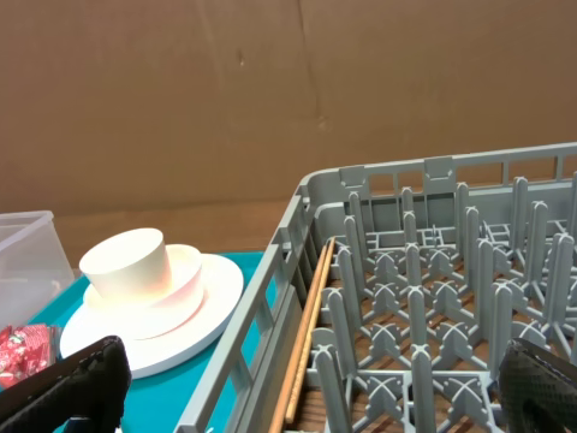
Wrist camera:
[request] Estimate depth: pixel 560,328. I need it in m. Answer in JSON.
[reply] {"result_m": 0.289}
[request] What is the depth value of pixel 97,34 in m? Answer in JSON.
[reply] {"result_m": 0.648}
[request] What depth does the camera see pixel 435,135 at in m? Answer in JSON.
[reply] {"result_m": 0.557}
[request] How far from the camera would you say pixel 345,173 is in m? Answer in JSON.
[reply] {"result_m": 0.448}
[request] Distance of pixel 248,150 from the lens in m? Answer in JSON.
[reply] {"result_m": 0.660}
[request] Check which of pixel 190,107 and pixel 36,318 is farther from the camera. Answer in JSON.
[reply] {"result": "pixel 190,107"}
